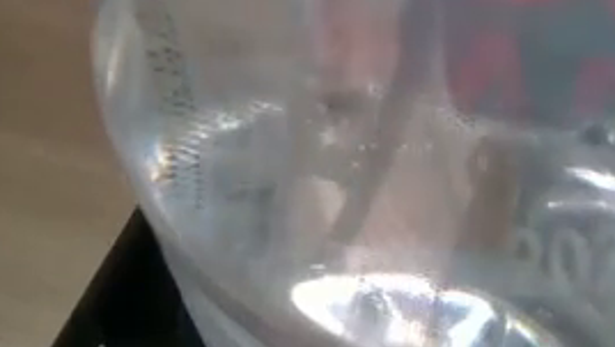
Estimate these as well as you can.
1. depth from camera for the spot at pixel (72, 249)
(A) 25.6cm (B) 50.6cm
(B)
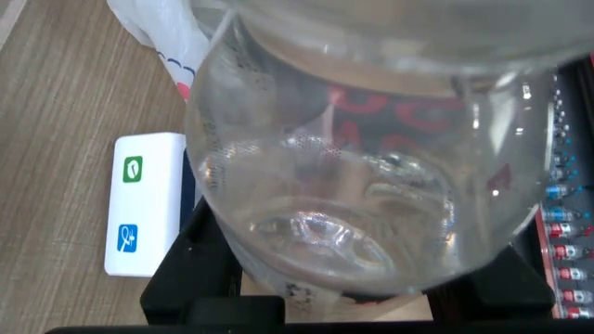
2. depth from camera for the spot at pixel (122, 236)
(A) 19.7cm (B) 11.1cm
(A)
